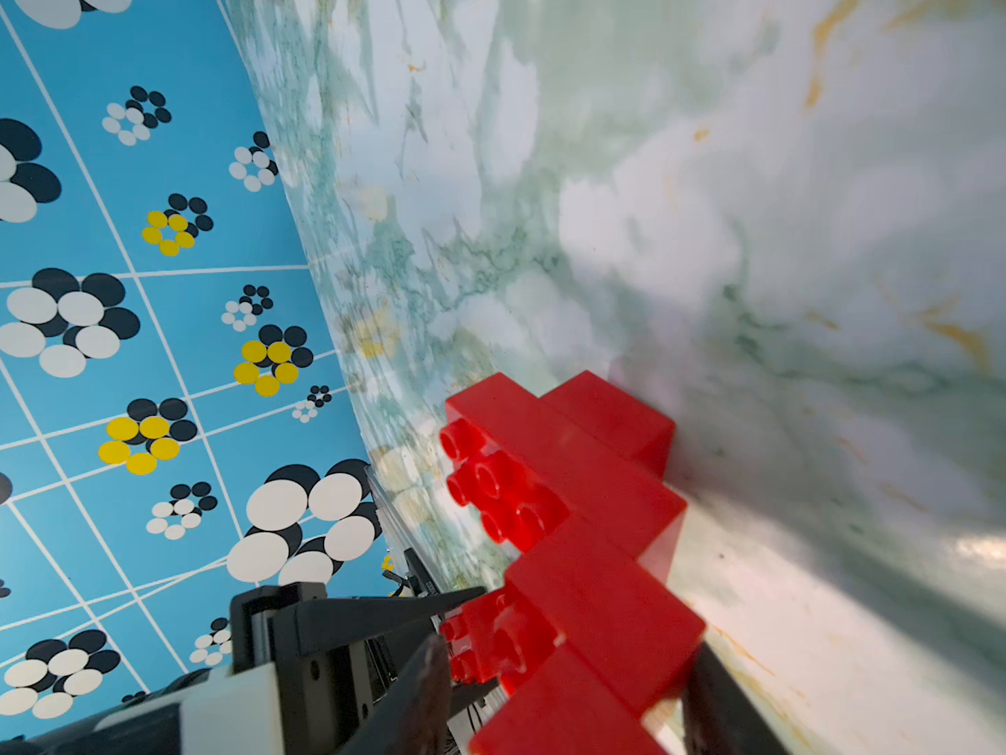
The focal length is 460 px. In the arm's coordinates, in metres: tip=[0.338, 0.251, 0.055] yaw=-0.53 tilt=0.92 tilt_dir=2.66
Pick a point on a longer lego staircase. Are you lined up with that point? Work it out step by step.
Longer lego staircase: at (586, 488)
Spot straight below the gripper: (698, 551)
Gap right in the picture ≈ -0.013 m
Gap up in the picture ≈ 0.026 m
Picture right, in the arm's axes = (cos(yaw), sin(yaw)) = (cos(-0.53), sin(-0.53)) = (0.863, -0.506)
Picture up, in the arm's axes = (-sin(yaw), cos(yaw)) = (0.506, 0.863)
Move = gap right × picture right + gap up × picture up = -0.013 × (0.863, -0.506) + 0.026 × (0.506, 0.863) = (0.002, 0.029) m
Target = tip + move = (0.338, 0.251) + (0.002, 0.029) = (0.340, 0.280) m
Distance to move = √(0.002² + 0.029²) = 0.029 m
Lined up (within 0.02 m)? 0.029 ≥ 0.02, so no
